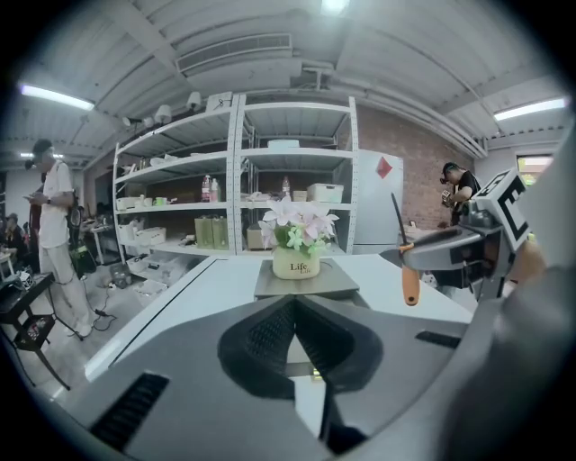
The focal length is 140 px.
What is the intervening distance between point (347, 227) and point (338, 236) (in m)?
0.293

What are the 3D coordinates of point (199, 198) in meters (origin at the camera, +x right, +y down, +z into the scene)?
(-0.859, -0.301, 1.136)

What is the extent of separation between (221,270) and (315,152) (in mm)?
996

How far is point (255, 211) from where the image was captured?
1624 mm

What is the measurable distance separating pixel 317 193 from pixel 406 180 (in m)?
1.700

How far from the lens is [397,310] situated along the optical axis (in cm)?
24.9

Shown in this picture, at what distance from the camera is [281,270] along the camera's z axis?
0.319m

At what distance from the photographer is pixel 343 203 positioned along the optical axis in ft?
3.984

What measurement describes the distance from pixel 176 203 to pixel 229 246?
703mm

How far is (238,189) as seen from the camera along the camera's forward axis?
1029 millimetres

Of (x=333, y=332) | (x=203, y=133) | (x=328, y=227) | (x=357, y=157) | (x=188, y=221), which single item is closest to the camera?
(x=333, y=332)

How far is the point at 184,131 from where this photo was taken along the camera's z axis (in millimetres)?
1045

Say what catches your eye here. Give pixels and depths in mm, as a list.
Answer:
- screwdriver (409, 279): 144 mm

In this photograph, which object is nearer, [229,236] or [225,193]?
[229,236]

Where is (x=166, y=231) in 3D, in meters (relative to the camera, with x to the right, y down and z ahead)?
(-1.957, 0.027, 1.733)

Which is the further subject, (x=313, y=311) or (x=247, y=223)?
(x=247, y=223)

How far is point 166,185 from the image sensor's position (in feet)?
5.224

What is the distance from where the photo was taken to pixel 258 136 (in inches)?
57.02
